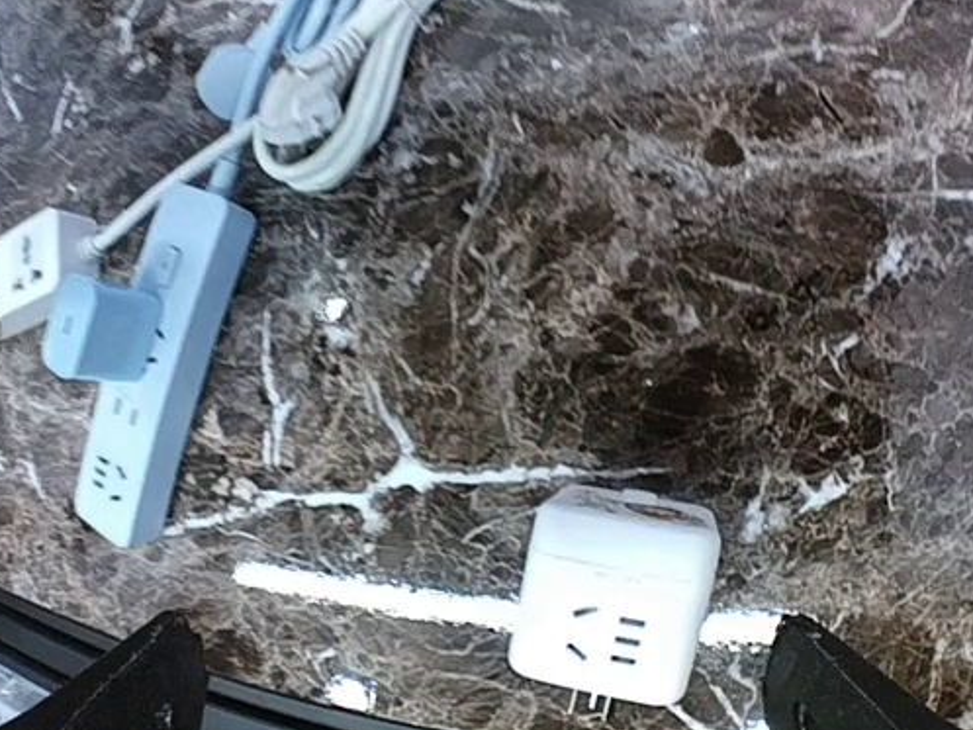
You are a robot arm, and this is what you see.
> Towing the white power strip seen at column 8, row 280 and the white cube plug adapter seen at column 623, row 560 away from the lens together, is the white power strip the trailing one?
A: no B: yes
A
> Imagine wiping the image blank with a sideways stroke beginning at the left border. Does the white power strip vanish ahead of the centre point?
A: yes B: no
A
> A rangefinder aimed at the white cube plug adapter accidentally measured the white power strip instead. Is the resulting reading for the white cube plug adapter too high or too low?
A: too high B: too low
A
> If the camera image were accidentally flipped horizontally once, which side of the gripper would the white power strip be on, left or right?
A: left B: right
B
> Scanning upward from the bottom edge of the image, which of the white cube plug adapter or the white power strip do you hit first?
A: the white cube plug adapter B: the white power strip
A
